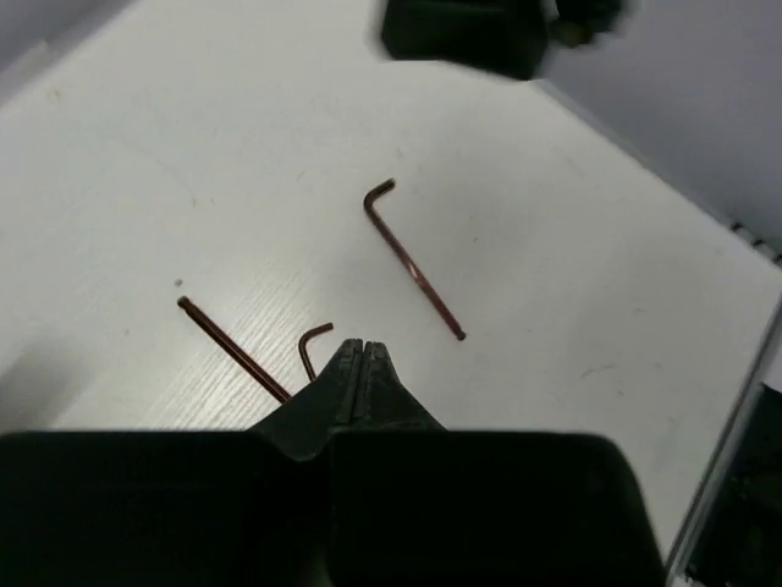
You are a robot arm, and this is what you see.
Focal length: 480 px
The forward distance from the fingertips along the approach axis to the brown hex key located at (389, 184) is 0.29 meters.
Taken left-right from the claw, the brown hex key located at (389, 184) is located 0.01 meters right.
